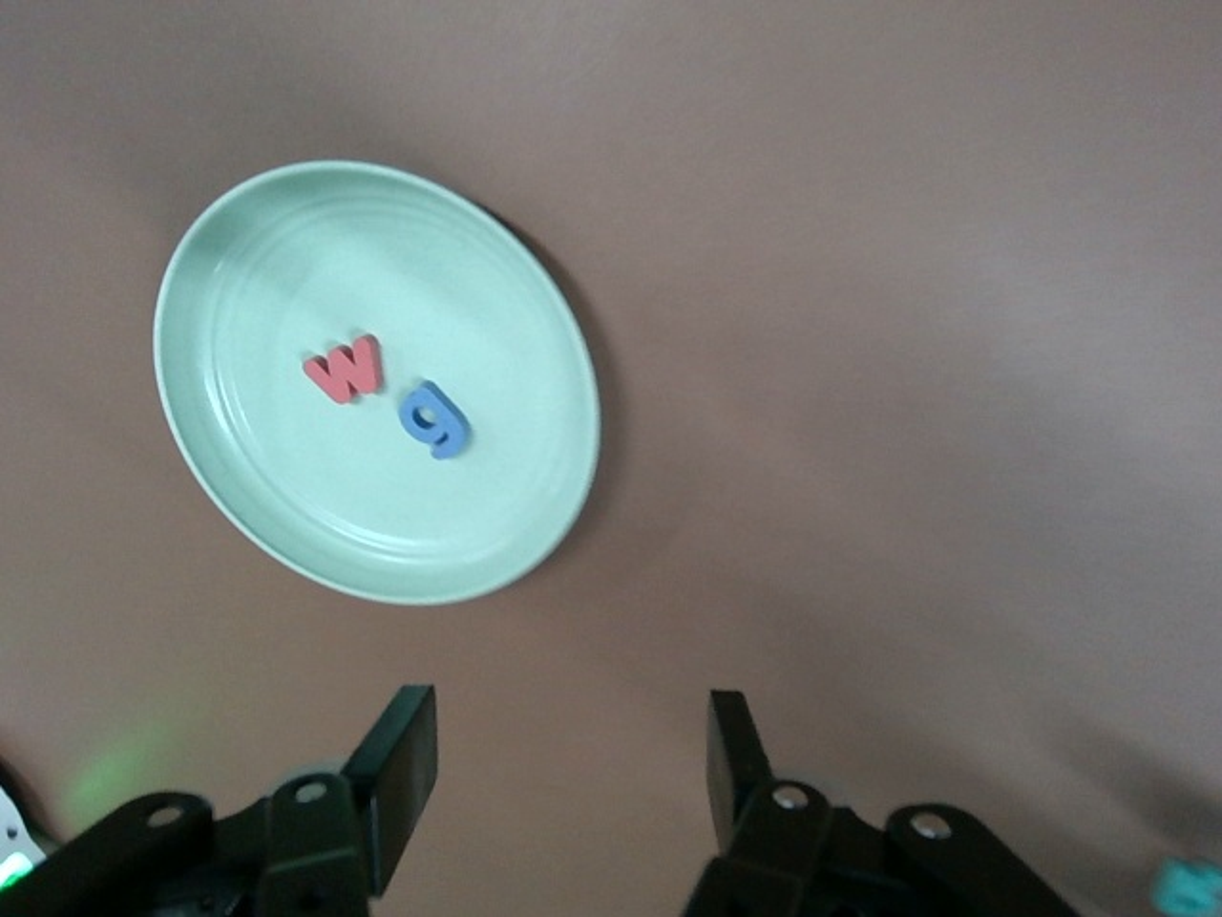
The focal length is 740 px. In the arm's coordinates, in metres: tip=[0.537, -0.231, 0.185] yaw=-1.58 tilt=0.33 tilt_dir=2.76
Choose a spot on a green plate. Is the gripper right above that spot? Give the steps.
Green plate: pixel (518, 323)
Going straight down, the gripper lands at: (645, 444)
Offset right in the picture ≈ -0.054 m
Offset up in the picture ≈ 0.057 m
Picture right, in the arm's axes = (cos(yaw), sin(yaw)) = (cos(-1.58), sin(-1.58)) = (-0.009, -1.000)
Picture up, in the arm's axes = (-sin(yaw), cos(yaw)) = (1.000, -0.009)
Move = offset right × picture right + offset up × picture up = -0.054 × (-0.009, -1.000) + 0.057 × (1.000, -0.009) = (0.057, 0.053) m
Goal = tip + move = (0.537, -0.231) + (0.057, 0.053) = (0.594, -0.178) m
Distance to move = √(0.057² + 0.053²) = 0.078 m
Lined up (within 0.02 m)? 0.078 ≥ 0.02, so no
